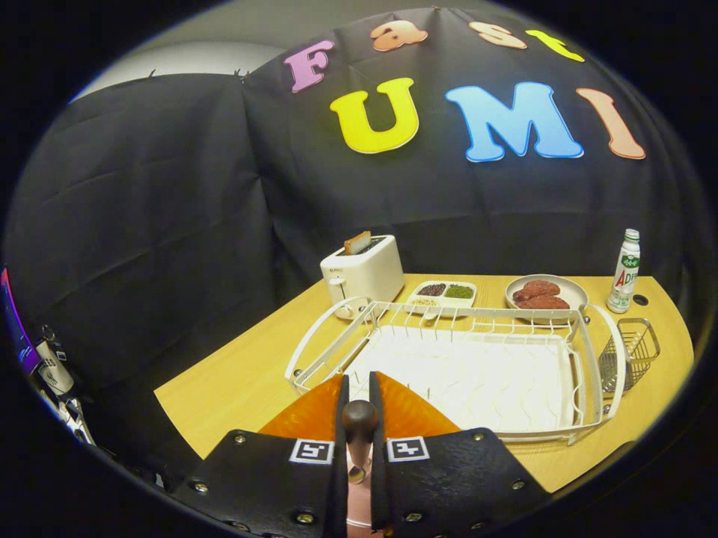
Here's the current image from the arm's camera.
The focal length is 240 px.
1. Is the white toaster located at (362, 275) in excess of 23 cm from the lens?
Yes.
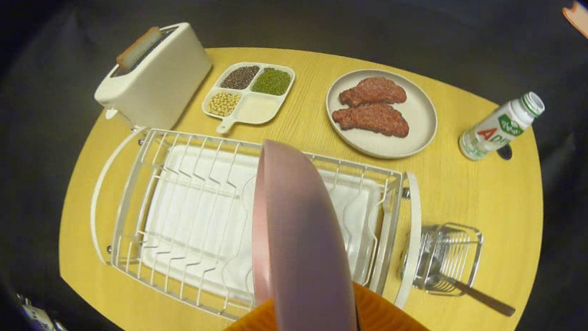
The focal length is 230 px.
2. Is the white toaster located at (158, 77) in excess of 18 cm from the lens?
Yes.
